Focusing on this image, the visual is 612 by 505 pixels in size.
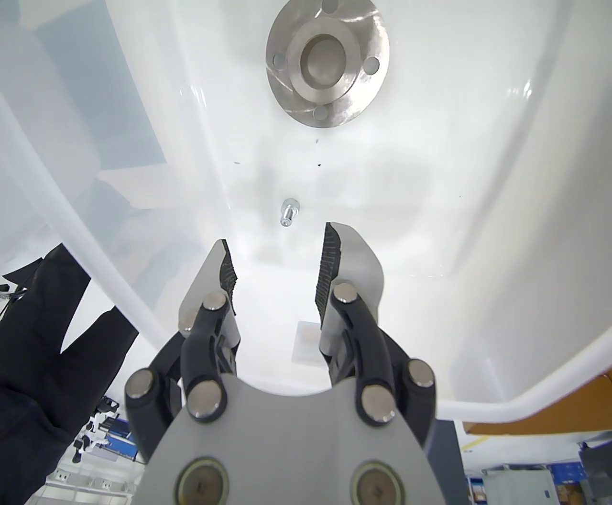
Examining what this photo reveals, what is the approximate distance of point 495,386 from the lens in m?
0.12

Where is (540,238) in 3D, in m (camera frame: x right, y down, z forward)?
(0.171, -0.005, 0.144)

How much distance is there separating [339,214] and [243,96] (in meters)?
0.09

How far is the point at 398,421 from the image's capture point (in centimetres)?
5.4

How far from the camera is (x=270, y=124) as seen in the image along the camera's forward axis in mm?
130

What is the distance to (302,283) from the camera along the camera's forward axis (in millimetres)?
216

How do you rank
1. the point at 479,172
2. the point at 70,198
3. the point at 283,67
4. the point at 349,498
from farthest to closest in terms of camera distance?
the point at 479,172 > the point at 283,67 > the point at 70,198 > the point at 349,498

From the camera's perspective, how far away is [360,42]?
8.9cm

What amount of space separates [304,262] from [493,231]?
0.14 m

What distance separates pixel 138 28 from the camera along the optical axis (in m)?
0.11

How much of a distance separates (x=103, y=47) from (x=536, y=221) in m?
0.28

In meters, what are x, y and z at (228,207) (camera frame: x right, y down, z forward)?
(-0.049, -0.029, 0.173)

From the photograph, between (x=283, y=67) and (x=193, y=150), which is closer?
(x=283, y=67)

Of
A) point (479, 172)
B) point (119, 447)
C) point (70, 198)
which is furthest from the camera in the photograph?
point (119, 447)

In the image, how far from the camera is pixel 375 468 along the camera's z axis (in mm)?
46

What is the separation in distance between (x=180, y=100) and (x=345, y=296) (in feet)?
0.46

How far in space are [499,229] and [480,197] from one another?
32 millimetres

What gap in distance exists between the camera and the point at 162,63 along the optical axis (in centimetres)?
11.9

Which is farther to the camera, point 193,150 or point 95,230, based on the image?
point 193,150

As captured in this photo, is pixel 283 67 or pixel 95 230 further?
pixel 283 67

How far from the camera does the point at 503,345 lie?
124 millimetres

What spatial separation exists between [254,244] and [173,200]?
2.71 inches

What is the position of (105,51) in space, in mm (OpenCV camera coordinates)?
(-103, -108, 117)
